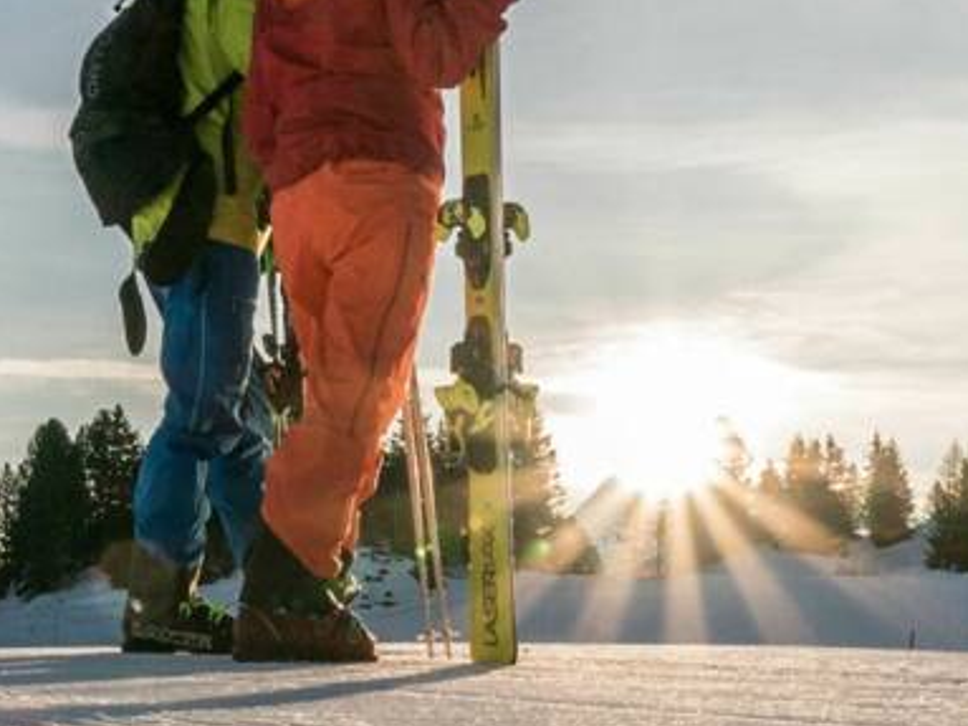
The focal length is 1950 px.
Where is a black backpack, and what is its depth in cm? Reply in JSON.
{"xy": [147, 122], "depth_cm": 388.9}
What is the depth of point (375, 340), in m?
3.549
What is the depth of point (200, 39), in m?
3.936
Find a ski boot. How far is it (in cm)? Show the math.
Location: (294, 613)
Edges: (246, 570), (367, 664)
Size in pixels = sqrt((367 - 246)**2 + (664 - 570)**2) = 153 px
Actual size ~ 29.2 cm
Depth = focal length * actual size / size in pixels = 1950 * 29.2 / 153 = 372.2 cm
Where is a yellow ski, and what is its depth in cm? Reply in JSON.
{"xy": [484, 259], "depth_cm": 400.6}
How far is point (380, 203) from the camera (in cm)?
351.0
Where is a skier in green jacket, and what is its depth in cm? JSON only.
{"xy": [205, 284], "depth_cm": 397.9}
